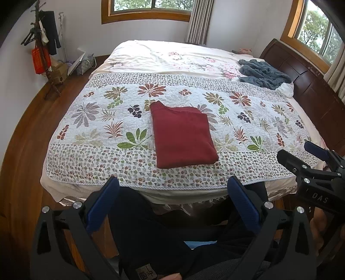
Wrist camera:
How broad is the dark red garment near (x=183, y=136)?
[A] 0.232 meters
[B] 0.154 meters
[A]
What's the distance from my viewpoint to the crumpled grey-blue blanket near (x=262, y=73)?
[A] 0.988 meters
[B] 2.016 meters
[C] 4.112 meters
[A]
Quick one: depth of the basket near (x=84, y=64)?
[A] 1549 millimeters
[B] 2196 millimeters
[A]
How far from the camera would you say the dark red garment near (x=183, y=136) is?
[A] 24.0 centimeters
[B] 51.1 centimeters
[B]
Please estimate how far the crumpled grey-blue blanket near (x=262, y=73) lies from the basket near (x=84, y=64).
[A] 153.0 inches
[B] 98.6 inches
[B]
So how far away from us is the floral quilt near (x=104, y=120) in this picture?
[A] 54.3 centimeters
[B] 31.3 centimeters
[A]
